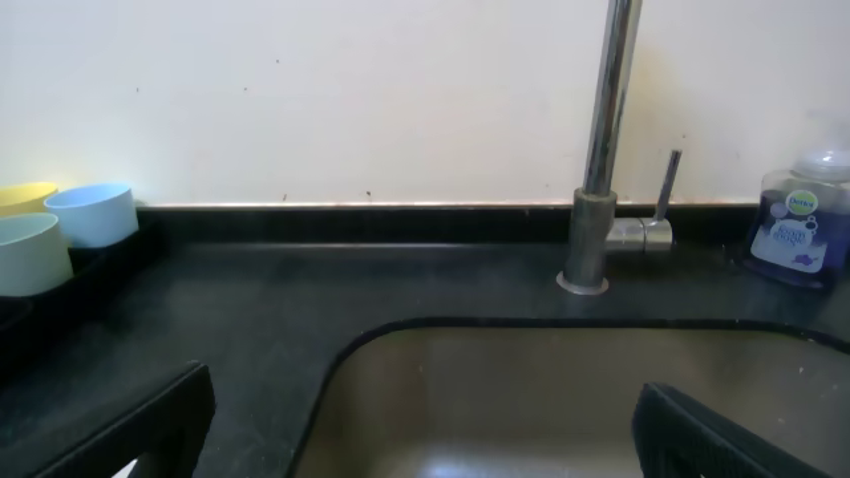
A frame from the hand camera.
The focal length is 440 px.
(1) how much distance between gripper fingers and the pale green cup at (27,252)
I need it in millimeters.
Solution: about 447 millimeters
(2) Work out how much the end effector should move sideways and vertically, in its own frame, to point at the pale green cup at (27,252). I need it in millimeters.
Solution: 351 millimeters left, 110 millimeters down
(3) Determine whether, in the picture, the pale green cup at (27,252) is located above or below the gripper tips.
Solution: above
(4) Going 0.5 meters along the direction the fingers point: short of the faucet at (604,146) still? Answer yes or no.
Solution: no
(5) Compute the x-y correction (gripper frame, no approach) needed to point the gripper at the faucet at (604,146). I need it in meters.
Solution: 0.154 meters right, 0.030 meters down
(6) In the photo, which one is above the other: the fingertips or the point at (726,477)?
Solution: the fingertips
